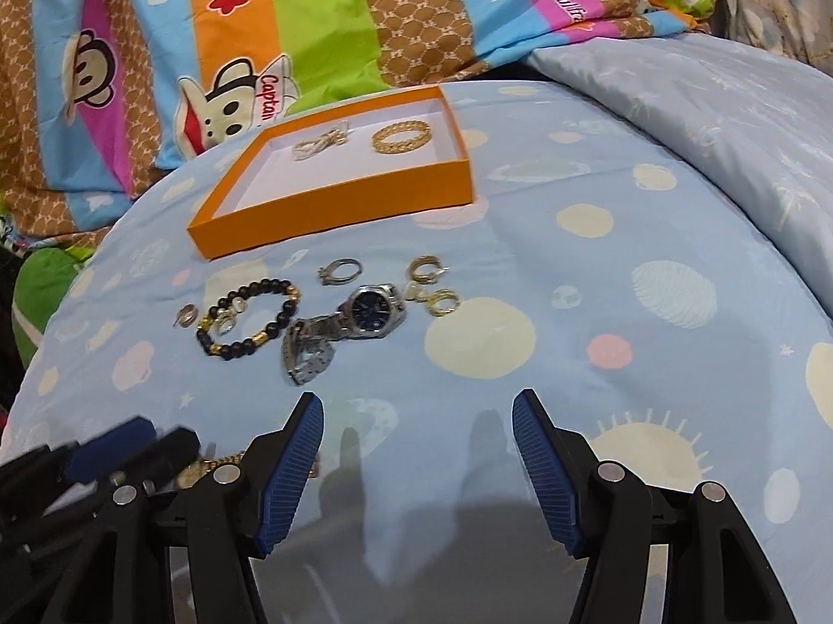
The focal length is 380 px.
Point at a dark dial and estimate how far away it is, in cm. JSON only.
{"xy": [370, 308], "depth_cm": 17.4}
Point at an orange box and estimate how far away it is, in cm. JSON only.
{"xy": [256, 207], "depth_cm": 22.8}
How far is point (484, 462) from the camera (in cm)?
12.8
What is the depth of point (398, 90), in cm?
44.5
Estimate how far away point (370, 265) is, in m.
0.212
